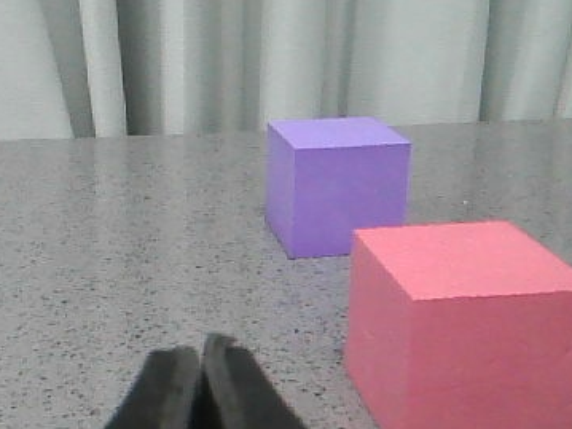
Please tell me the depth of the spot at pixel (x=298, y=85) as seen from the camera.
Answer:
67 centimetres
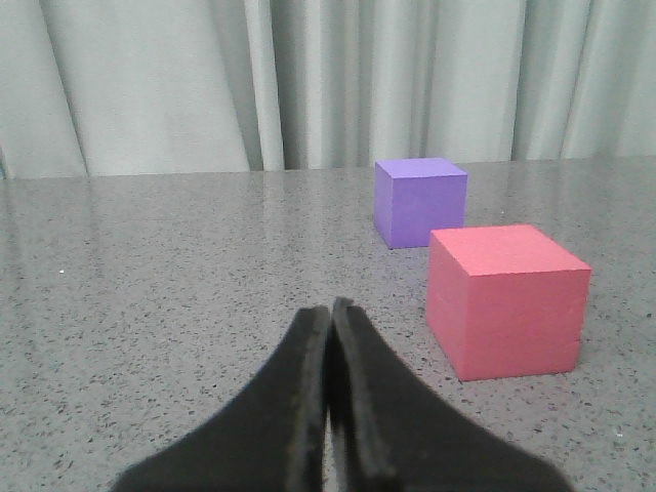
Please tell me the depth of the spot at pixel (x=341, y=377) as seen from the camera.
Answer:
10 centimetres
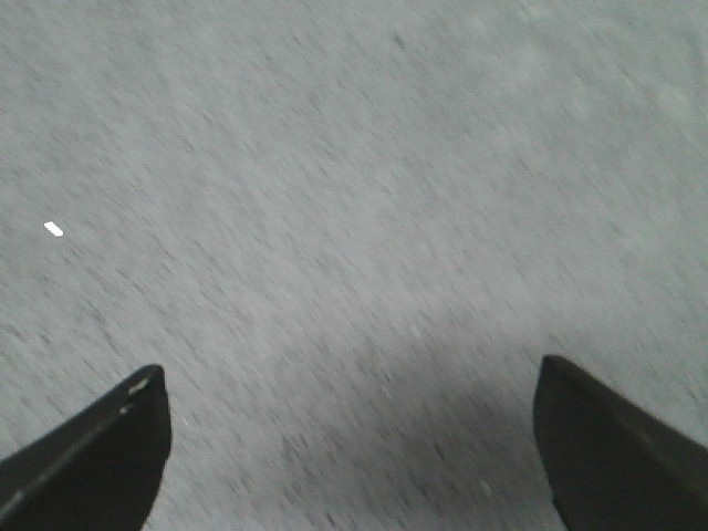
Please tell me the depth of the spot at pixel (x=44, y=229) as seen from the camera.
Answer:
31 centimetres
